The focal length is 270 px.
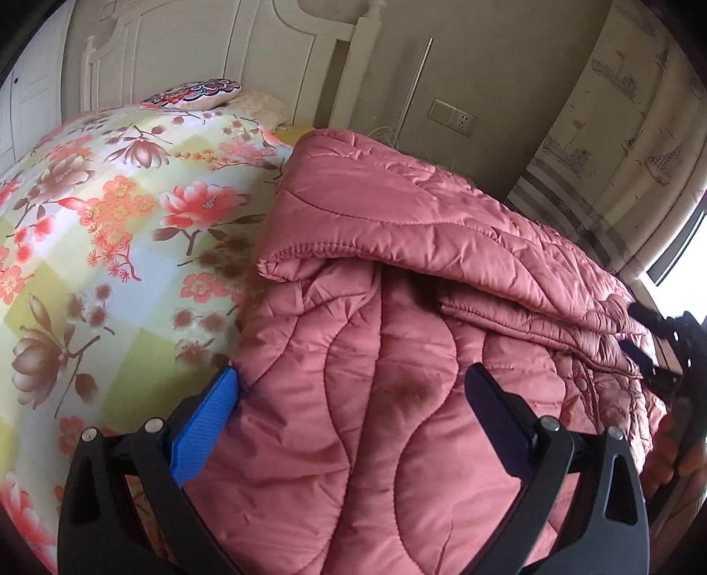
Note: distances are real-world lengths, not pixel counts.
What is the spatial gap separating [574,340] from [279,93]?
3.380 ft

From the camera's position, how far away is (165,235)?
0.166 m

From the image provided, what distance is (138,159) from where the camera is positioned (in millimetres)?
176

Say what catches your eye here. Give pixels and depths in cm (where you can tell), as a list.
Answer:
- wall socket [453,117]: 78.5 cm
- patterned cushion [199,93]: 51.3 cm
- white headboard [221,48]
- floral cover [110,221]
- curtain [627,132]
- pink quilted coat [397,274]

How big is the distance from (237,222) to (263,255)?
3.70 inches

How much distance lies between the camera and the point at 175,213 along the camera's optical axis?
185mm

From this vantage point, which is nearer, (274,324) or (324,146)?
(274,324)

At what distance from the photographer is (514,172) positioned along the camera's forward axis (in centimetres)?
87.9

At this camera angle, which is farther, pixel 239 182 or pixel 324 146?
pixel 239 182

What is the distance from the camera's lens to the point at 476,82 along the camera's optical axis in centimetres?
67.0

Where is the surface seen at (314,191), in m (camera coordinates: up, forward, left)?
(0.054, 0.142, 0.020)

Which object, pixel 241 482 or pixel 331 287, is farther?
pixel 331 287

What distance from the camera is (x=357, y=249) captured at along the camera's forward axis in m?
0.118

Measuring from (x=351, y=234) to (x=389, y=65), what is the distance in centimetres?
93.3

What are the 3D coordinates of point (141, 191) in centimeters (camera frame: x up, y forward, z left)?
(8.5, 17.0, 18.1)

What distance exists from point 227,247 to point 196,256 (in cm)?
2.4

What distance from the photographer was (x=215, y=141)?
255 mm

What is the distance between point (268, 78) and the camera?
70.7 cm
